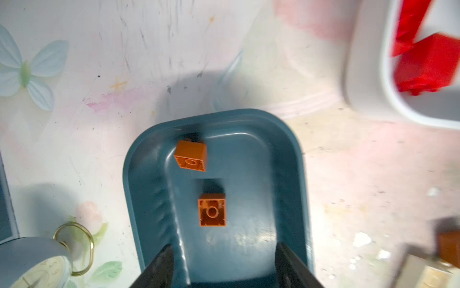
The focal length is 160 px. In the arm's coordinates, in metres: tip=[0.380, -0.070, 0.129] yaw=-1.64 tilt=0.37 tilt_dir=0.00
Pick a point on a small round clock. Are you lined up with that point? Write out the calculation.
Small round clock: pixel (36, 260)
Where the gripper would land: (224, 191)
Gap right in the picture ~ -0.215 m
Gap up in the picture ~ -0.064 m
Picture right, in the arm's axes = (cos(yaw), sin(yaw)) = (cos(-1.64), sin(-1.64)) = (-0.069, -0.998)
Picture up, in the arm's axes = (-sin(yaw), cos(yaw)) = (0.998, -0.069)
Move = gap right * picture right + gap up * picture up = -0.215 * (-0.069, -0.998) + (-0.064) * (0.998, -0.069) = (-0.049, 0.219) m
Goal = tip + move = (0.380, -0.070) + (-0.049, 0.219) = (0.331, 0.149) m
Length of the move = sqrt((-0.049)**2 + 0.219**2) = 0.224 m
Lined up (within 0.02 m)? 0.224 >= 0.02, so no
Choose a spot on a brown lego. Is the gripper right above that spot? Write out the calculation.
Brown lego: pixel (211, 202)
Where the gripper would land: (224, 191)
Gap right in the picture ~ -0.015 m
Gap up in the picture ~ -0.009 m
Picture right, in the arm's axes = (cos(yaw), sin(yaw)) = (cos(-1.64), sin(-1.64)) = (-0.069, -0.998)
Picture up, in the arm's axes = (-sin(yaw), cos(yaw)) = (0.998, -0.069)
Move = gap right * picture right + gap up * picture up = -0.015 * (-0.069, -0.998) + (-0.009) * (0.998, -0.069) = (-0.008, 0.016) m
Goal = tip + move = (0.380, -0.070) + (-0.008, 0.016) = (0.372, -0.054) m
Length of the move = sqrt((-0.008)**2 + 0.016**2) = 0.018 m
Lined up (within 0.02 m)? 0.018 < 0.02, so yes
